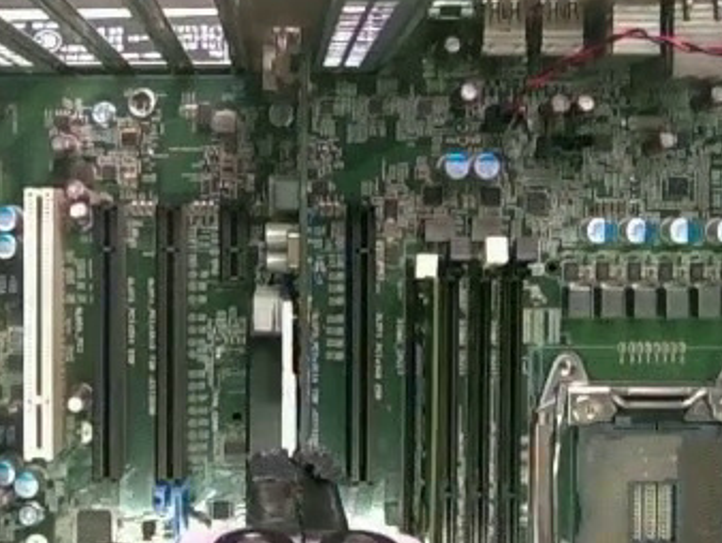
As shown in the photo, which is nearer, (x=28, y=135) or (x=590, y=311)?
(x=28, y=135)

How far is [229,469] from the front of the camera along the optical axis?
27.7cm

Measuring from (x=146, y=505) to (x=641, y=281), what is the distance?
177 millimetres

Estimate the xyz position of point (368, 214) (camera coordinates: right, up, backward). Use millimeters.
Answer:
(2, 18, -271)

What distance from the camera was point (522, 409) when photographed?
28.5 cm

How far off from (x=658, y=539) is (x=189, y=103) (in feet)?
0.68

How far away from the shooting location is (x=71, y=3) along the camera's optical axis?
0.595 ft

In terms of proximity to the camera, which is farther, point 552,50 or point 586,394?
point 586,394

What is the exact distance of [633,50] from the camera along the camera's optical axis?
0.25 meters

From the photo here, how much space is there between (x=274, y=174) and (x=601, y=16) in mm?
111

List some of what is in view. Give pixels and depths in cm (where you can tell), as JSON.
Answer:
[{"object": "motherboard", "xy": [139, 154], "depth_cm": 26.8}, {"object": "gpu", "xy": [276, 313]}, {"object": "empty processor socket", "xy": [656, 494], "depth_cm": 29.1}]

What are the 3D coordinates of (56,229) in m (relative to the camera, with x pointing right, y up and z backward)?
(-0.096, 0.013, -0.257)

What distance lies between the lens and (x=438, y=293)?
27.8 cm

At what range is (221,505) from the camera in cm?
27.7

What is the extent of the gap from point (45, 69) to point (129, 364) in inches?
3.93

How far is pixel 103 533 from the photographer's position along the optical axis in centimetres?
27.4

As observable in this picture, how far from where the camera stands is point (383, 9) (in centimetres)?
18.9

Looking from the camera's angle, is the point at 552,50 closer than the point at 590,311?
Yes
